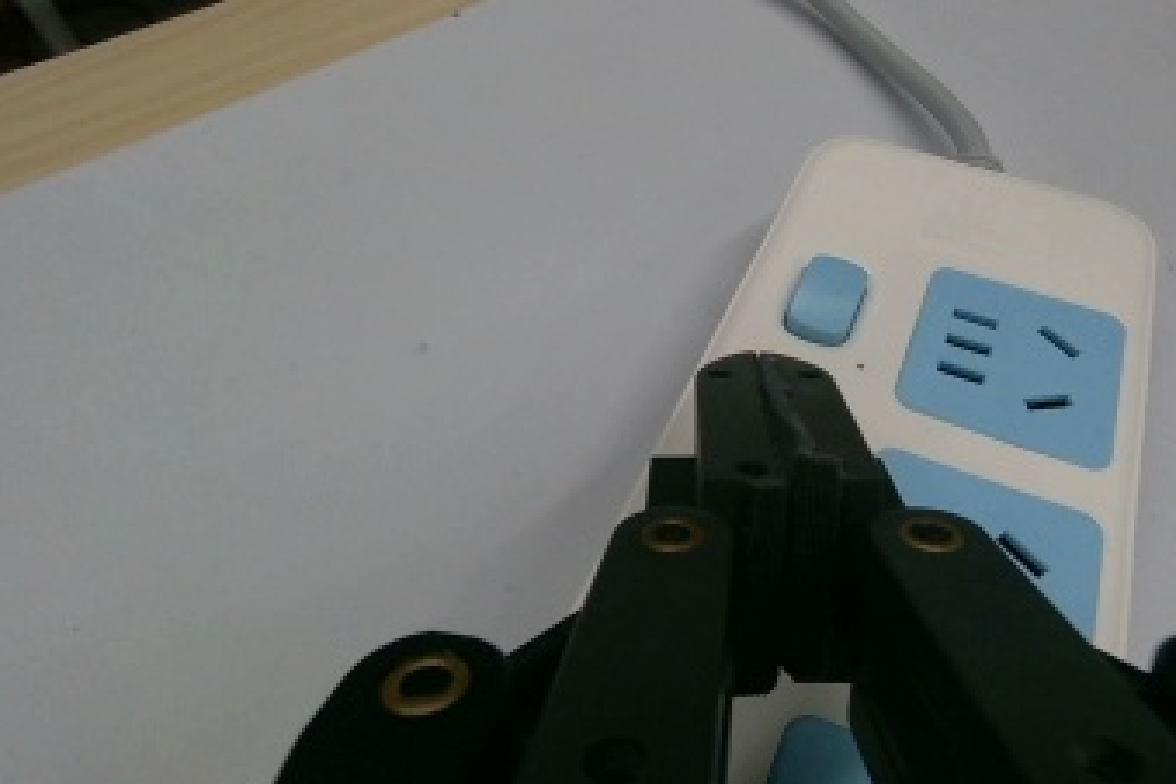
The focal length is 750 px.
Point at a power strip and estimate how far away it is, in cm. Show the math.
Location: (952, 282)
Endpoints: (789, 198), (1139, 448)
Apparent span = √((1139 - 789)² + (448 - 198)²) = 430 px
Real span ≈ 7.8 cm
Distance = focal length · real span / apparent span = 750 · 7.8 / 430 = 13.6 cm
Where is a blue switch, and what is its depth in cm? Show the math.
Location: (830, 293)
Endpoints: (797, 290), (856, 311)
Apparent span = √((856 - 797)² + (311 - 290)²) = 63 px
Real span ≈ 1.1 cm
Distance = focal length · real span / apparent span = 750 · 1.1 / 63 = 13.1 cm
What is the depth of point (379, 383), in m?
0.159
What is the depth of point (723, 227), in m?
0.188
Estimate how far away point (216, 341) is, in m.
0.164
